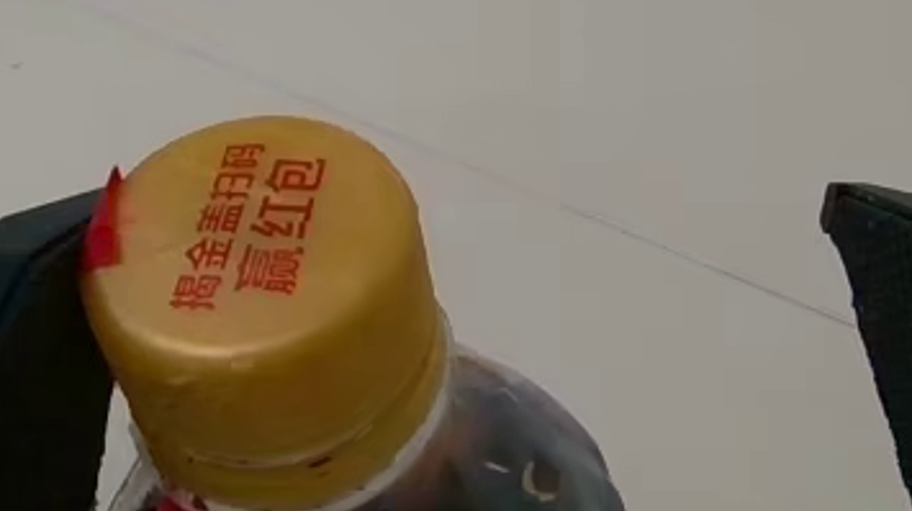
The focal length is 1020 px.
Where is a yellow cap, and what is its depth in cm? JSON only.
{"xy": [255, 281], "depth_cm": 7.8}
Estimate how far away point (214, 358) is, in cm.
7.5
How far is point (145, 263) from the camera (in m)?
0.08
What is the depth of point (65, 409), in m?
0.08
